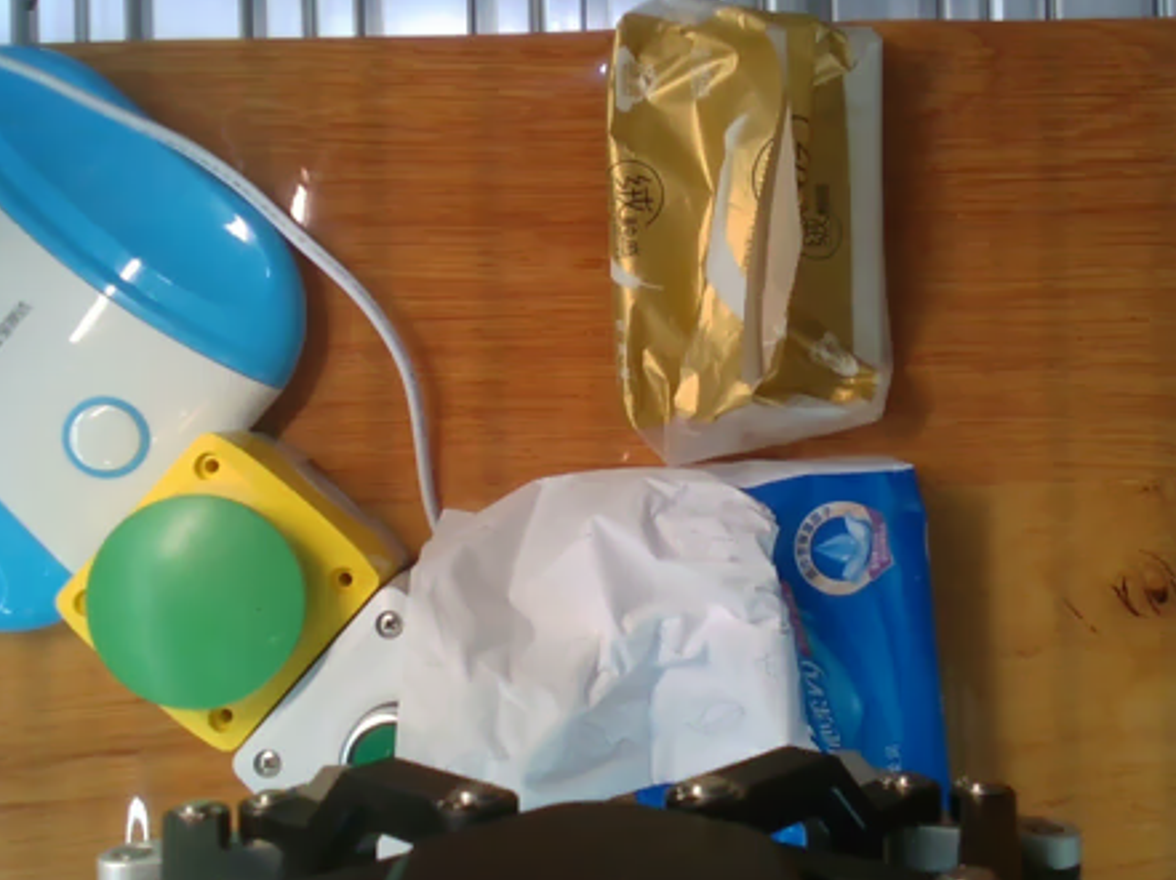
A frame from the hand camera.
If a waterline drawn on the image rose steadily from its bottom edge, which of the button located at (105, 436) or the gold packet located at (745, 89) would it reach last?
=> The gold packet.
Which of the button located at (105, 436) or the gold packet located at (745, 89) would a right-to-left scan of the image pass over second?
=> The button.
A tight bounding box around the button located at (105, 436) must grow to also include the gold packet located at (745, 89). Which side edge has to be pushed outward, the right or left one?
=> Right.
